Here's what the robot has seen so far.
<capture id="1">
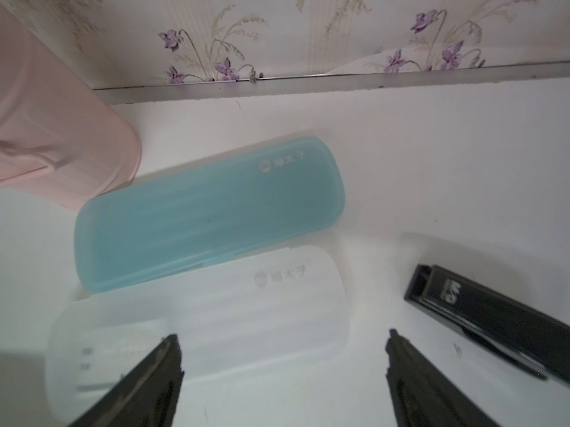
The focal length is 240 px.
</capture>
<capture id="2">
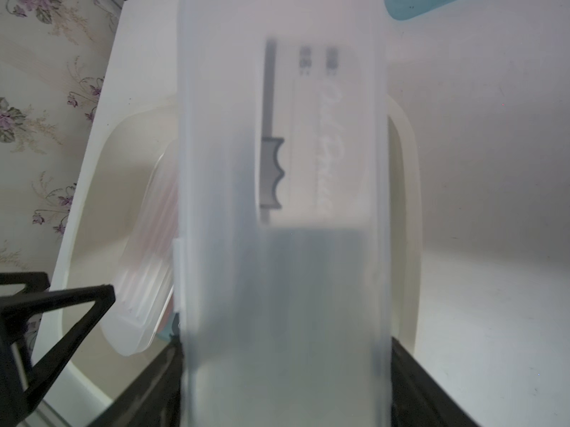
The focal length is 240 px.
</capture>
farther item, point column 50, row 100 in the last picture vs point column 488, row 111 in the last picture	point column 50, row 100 in the last picture
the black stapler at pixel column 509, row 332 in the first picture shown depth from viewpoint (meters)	0.146
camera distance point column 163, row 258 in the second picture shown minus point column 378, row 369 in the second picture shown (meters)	0.155
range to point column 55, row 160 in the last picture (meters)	0.468
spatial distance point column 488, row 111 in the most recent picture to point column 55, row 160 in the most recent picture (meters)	0.683
